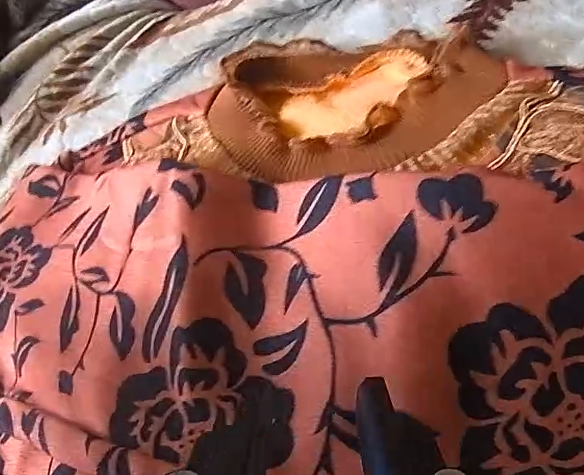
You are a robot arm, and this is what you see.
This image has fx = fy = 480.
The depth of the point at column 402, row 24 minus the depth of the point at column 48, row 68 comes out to -7 inches.
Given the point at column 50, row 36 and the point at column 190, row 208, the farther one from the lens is the point at column 50, row 36.
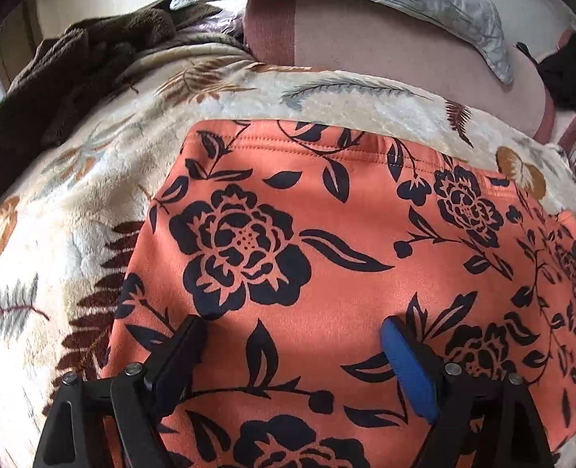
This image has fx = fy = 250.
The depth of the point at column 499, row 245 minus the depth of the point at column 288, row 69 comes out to -8 inches.
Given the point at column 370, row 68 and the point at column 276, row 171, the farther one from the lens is the point at column 370, row 68.
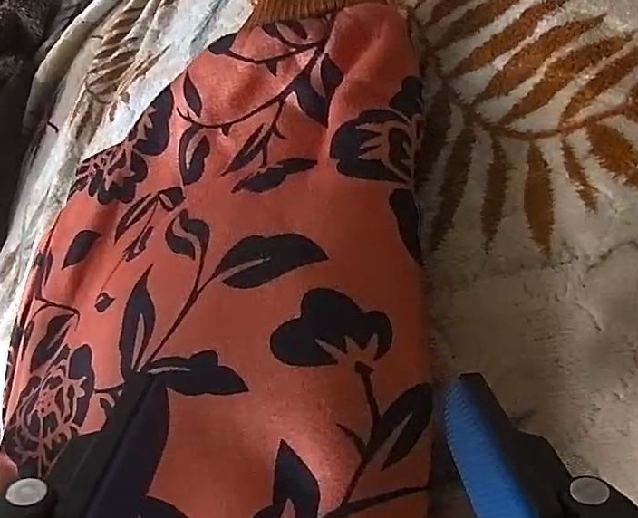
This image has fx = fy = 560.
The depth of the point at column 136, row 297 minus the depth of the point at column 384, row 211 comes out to 1 inch.
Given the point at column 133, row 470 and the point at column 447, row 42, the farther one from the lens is the point at column 447, row 42.
